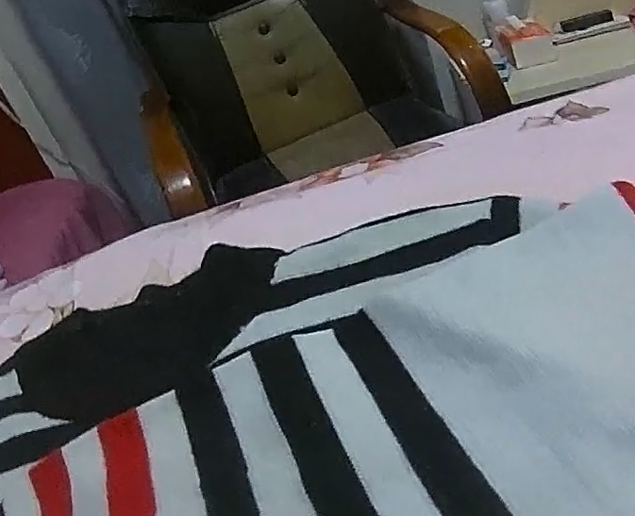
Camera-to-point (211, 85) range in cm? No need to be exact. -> About 129 centimetres.
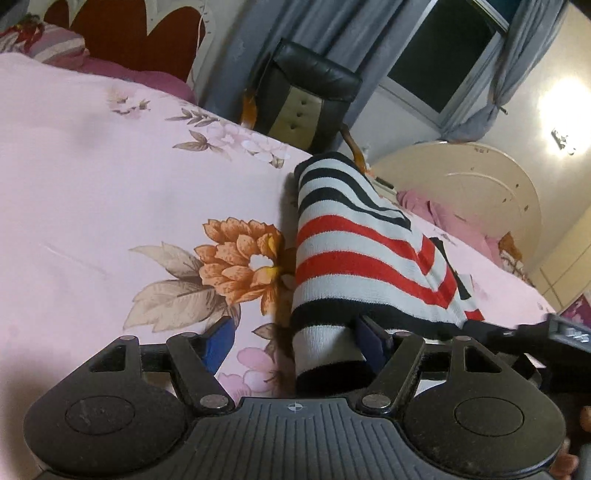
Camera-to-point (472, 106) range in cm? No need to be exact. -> About 127 centimetres.
